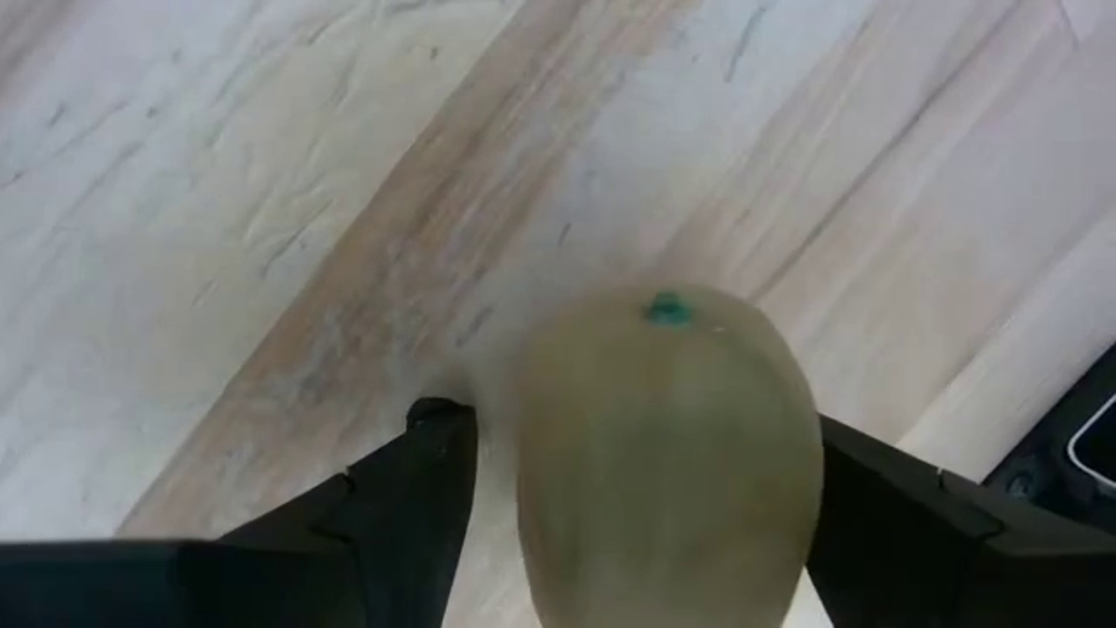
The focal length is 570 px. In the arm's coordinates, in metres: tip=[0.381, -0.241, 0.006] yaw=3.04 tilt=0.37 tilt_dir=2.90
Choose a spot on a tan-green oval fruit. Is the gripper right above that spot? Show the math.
Tan-green oval fruit: at (672, 463)
Spot straight below the gripper: (614, 417)
Offset right in the image ≈ -0.007 m (as if seen from straight overhead; perspective puts the point's pixel right of the landing spot)
Offset up in the image ≈ 0.014 m (as if seen from straight overhead; perspective puts the point's pixel below the landing spot)
Image right, in the arm's axes = (cos(yaw), sin(yaw)) = (cos(3.04), sin(3.04)) = (-0.995, 0.101)
Image up, in the arm's axes = (-sin(yaw), cos(yaw)) = (-0.101, -0.995)
Move = offset right × image right + offset up × image up = -0.007 × (-0.995, 0.101) + 0.014 × (-0.101, -0.995) = (0.006, -0.015) m
Target = tip + move = (0.381, -0.241) + (0.006, -0.015) = (0.387, -0.256) m
Length of the move = √(0.006² + (-0.015)²) = 0.016 m
Lined up (within 0.02 m)? 0.016 < 0.02, so yes
